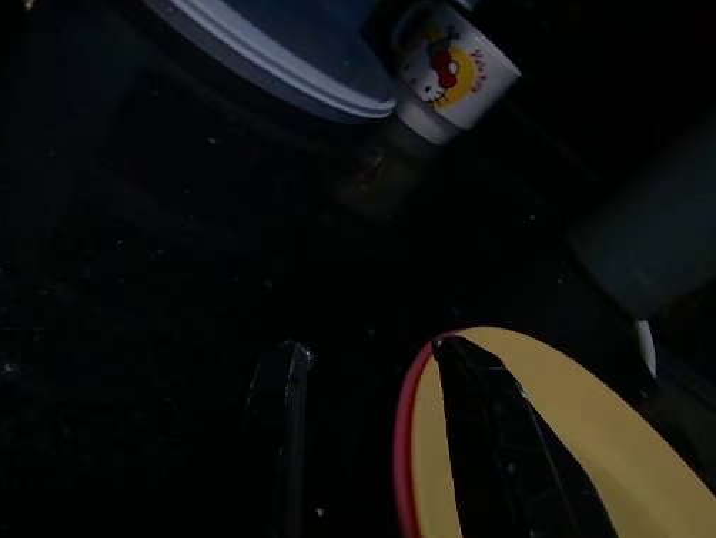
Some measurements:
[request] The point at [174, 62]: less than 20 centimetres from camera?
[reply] No.
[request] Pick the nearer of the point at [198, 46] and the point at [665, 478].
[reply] point at [665, 478]
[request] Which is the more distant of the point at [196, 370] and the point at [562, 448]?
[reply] point at [196, 370]
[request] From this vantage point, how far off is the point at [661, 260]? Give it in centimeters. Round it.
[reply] 49
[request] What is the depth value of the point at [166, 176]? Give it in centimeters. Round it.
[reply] 23
